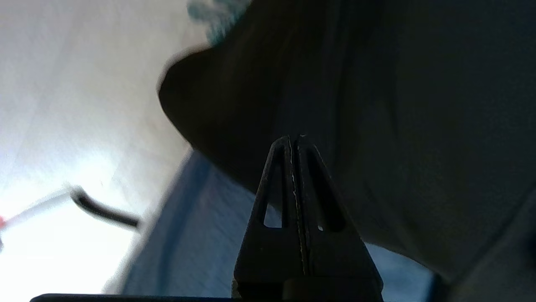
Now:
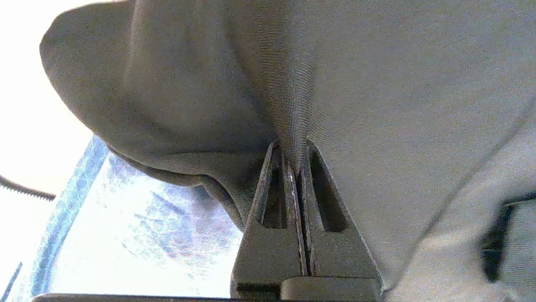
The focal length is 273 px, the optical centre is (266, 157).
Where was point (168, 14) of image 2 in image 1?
[259, 59]
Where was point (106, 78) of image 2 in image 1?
[210, 108]
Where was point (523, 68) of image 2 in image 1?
out of view
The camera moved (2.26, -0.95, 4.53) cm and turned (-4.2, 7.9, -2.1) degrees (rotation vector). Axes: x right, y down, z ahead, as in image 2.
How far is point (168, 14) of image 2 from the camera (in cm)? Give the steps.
Match in image 1: (259, 59)
Lens distortion: small
Corrected for the turn = (259, 59) rotated by (4.2, -7.9, 2.1) degrees = (224, 33)
Parallax in x = 224 − 168 = 56 px
Pixels from centre = 224 − 266 = -42 px
Depth = (focal length × move right − pixels from centre × move ahead) ÷ parallax = (273 × 2.26 − (-42) × 4.53) ÷ 56 = (616.98 − (-190.26)) ÷ 56 = 807.24 ÷ 56 = 14.4 cm
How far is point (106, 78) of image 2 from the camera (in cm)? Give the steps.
Match in image 1: (210, 108)
Lens distortion: small
Corrected for the turn = (210, 108) rotated by (4.2, -7.9, 2.1) degrees = (170, 82)
Parallax in x = 170 − 106 = 64 px
Pixels from centre = 170 − 266 = -96 px
Depth = (focal length × move right − pixels from centre × move ahead) ÷ parallax = (273 × 2.26 − (-96) × 4.53) ÷ 64 = (616.98 − (-434.88)) ÷ 64 = 1051.86 ÷ 64 = 16.4 cm
